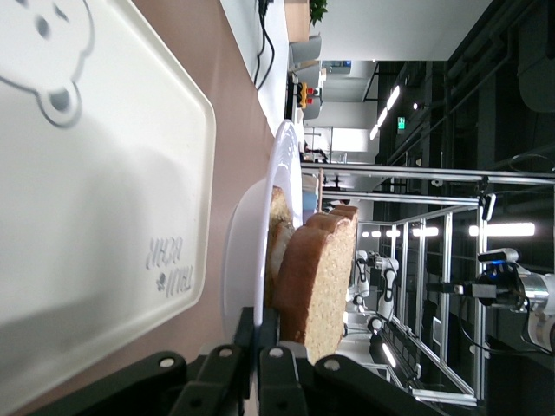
> Is it point <218, 16> or point <54, 382> that's farther from the camera?
Of the pair point <218, 16> and point <54, 382>, the one farther out is point <218, 16>.
> Depth-wise, point <307, 277> or point <205, 270>: which comes first?
Of point <307, 277> and point <205, 270>, the shallower in depth is point <307, 277>.
> camera to point <179, 93> distance pls
Point <179, 93> lies at roughly 14.6 inches from the camera.
